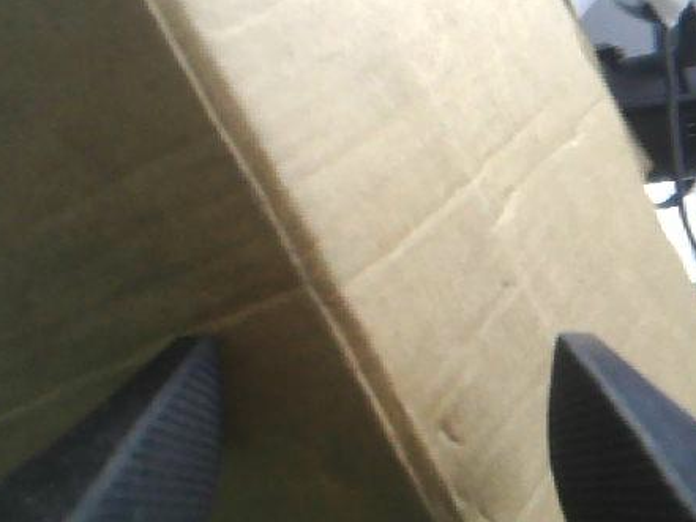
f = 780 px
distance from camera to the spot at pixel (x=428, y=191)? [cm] 14.2
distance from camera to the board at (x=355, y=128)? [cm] 12.9
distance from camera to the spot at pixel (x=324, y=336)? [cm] 11.5
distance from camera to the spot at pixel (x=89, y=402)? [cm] 13.1
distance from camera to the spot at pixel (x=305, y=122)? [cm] 11.9
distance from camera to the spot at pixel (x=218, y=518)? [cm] 13.2
